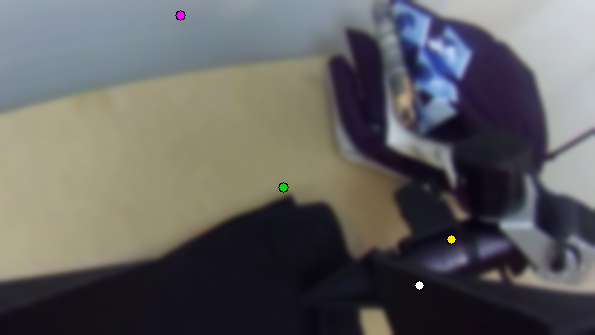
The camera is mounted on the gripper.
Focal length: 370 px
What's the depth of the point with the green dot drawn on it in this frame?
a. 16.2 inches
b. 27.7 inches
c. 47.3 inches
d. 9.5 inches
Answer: a
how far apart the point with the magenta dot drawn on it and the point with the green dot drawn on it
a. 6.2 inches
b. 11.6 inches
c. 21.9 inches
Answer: b
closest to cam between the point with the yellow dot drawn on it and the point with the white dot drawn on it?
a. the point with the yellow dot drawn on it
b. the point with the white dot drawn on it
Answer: b
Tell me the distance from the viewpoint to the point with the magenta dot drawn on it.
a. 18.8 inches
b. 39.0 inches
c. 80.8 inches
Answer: a
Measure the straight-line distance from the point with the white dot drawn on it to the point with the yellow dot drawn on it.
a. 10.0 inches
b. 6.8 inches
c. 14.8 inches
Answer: a
